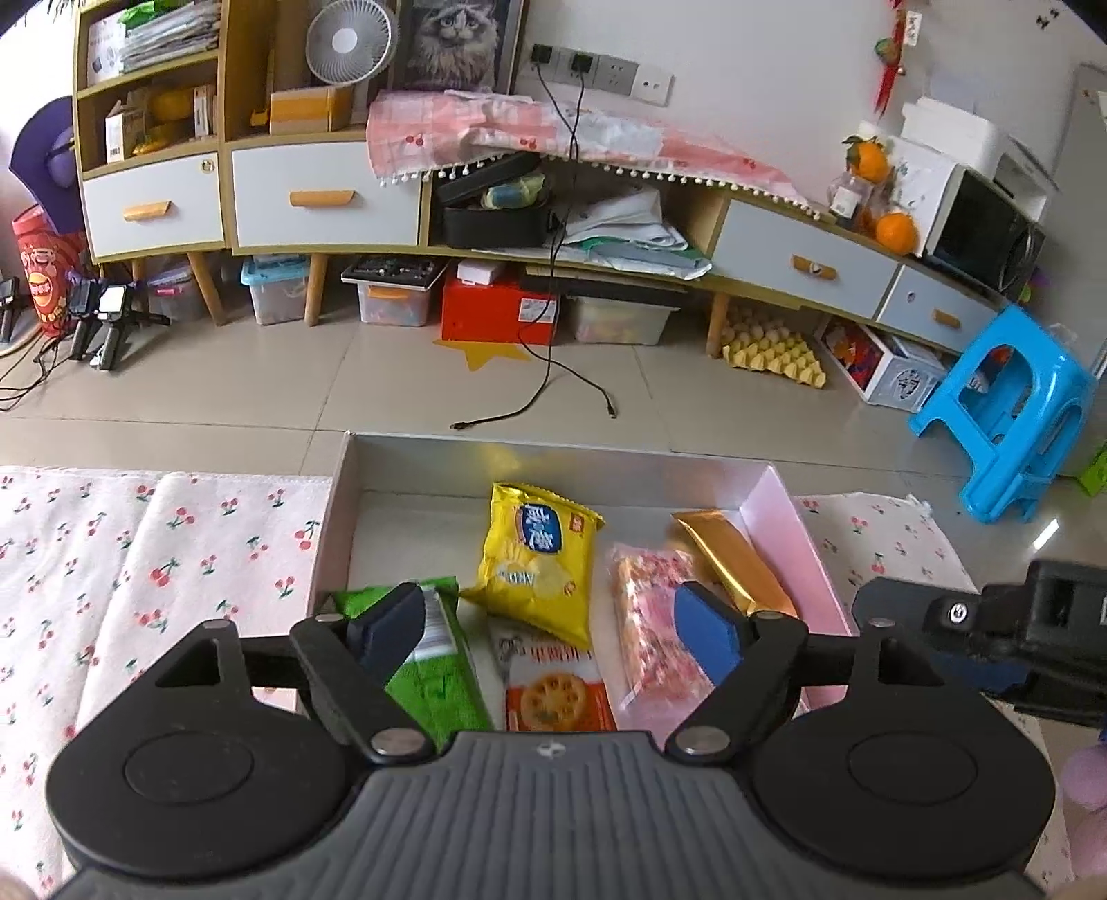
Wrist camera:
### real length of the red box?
21.9 centimeters

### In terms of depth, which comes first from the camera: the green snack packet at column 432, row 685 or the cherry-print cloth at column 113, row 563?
the green snack packet

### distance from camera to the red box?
94.6 centimeters

